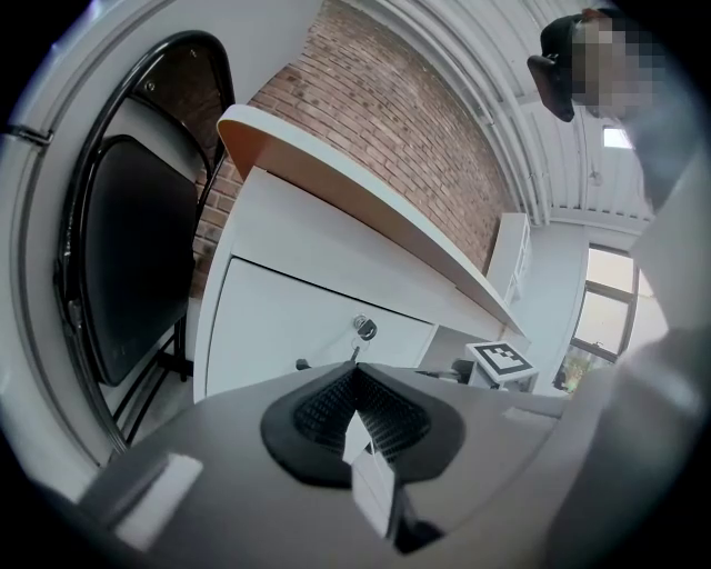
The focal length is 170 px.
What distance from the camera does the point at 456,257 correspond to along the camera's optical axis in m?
0.161

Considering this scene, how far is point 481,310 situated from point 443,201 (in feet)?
3.150

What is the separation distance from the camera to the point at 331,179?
0.107m

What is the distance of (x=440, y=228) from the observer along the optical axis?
1072 mm

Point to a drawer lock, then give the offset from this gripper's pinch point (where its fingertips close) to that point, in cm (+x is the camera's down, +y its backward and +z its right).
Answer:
(364, 328), offset (0.1, -8.5, 0.2)

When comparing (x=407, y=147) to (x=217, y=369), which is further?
(x=407, y=147)

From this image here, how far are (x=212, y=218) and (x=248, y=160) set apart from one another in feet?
1.983

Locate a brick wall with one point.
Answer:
(378, 100)

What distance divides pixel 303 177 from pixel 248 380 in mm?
213

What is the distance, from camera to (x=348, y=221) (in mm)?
165

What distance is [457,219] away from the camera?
45.13 inches

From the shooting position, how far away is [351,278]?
18.2 cm

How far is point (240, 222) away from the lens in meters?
0.124

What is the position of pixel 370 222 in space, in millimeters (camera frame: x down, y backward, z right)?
(-61, -165, 14)

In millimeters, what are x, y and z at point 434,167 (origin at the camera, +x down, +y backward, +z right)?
(-768, -932, 523)

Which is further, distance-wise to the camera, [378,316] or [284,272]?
[378,316]

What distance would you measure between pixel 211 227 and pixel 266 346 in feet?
2.066

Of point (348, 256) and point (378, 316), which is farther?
point (378, 316)

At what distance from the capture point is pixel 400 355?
25.1 cm

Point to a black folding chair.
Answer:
(132,267)
